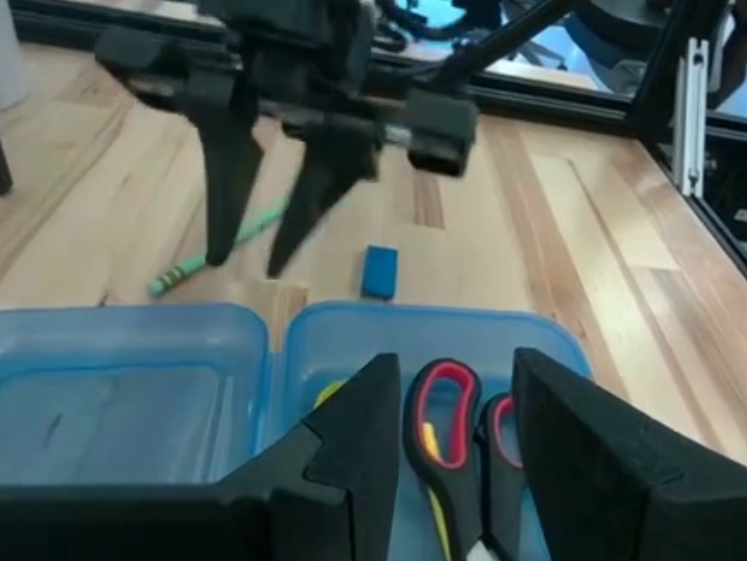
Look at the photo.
Given the fingertips' 10 cm straight-line range, does the small blue eraser at (380,271) lie in range? Answer yes or no.
=> no
If the goal is alignment with the blue case at (73,351), is the correct sideways move for the gripper right or left?
=> left
Moving the gripper 20 cm ahead, are its fingertips left short of the blue case at (73,351)? Answer yes or no.
=> no
